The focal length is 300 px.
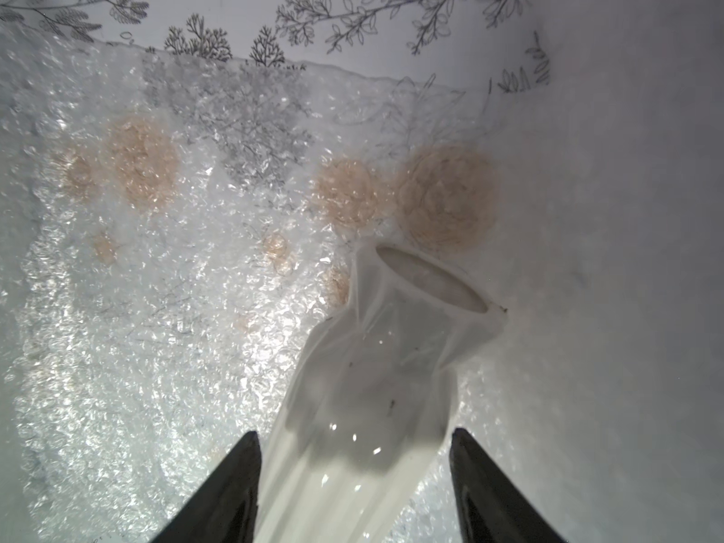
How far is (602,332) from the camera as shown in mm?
124

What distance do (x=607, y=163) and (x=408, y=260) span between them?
7.6 centimetres

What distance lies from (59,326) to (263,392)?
144 millimetres

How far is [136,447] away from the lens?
0.201 metres

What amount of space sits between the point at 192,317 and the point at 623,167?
0.201m

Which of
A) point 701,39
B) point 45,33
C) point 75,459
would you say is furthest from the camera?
point 75,459

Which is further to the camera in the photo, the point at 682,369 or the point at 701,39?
the point at 682,369

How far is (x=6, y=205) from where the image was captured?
0.171 meters

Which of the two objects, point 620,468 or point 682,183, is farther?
point 620,468

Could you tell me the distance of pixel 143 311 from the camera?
0.170m

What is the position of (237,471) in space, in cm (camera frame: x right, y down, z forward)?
(-3.2, 4.8, 7.6)

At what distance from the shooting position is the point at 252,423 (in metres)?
0.174

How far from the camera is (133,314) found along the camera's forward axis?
0.565 ft

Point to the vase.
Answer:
(382, 351)

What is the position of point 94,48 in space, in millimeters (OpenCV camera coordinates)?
(-125, -97, 138)

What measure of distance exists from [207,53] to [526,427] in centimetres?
20.8

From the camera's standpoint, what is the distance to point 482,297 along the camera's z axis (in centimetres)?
12.9

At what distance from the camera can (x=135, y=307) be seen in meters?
0.170
